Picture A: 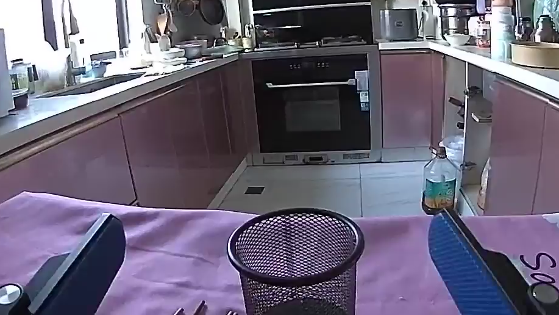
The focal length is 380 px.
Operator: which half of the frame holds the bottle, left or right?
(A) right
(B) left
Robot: A
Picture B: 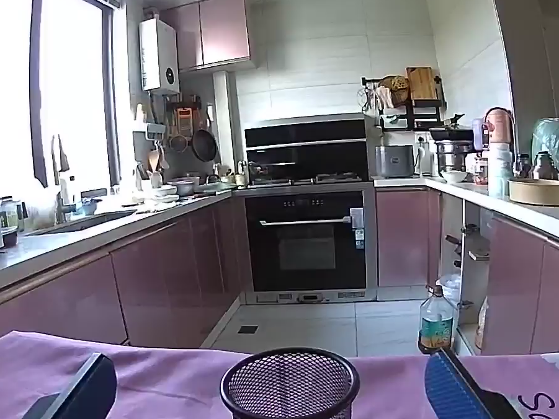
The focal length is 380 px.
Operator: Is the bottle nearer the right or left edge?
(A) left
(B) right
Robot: B
